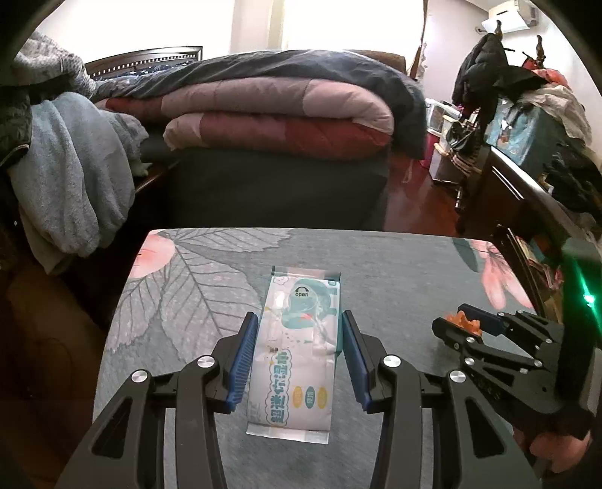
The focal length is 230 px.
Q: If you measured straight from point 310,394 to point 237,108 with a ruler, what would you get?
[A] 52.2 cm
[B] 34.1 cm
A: A
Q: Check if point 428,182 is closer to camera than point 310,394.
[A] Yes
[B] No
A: B
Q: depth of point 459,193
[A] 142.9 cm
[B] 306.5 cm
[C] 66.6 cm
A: A
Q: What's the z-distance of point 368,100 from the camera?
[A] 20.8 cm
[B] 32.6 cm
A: B
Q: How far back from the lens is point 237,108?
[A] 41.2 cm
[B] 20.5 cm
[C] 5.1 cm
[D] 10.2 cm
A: A
